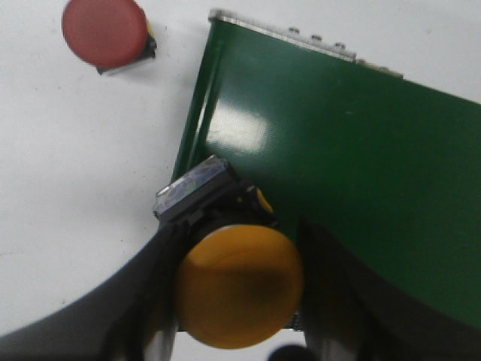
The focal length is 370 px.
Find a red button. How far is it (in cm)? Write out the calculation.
Pixel: (104, 30)
Opposite edges: (64, 34), (146, 34)
Size in pixels = 146 - 64 = 82 px
True size: about 3.7 cm
Depth = focal length * true size / size in pixels = 370 * 3.7 / 82 = 16.7 cm
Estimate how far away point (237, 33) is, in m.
0.190
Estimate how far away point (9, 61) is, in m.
0.234
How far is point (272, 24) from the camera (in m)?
0.262
